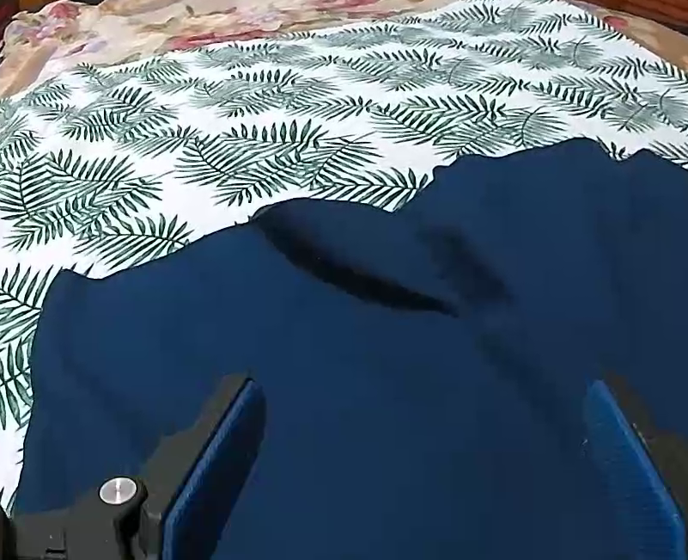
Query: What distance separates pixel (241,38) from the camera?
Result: ~0.927 meters.
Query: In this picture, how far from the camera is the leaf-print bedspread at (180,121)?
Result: ~0.584 meters.
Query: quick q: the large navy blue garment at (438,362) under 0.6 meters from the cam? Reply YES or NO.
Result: YES.
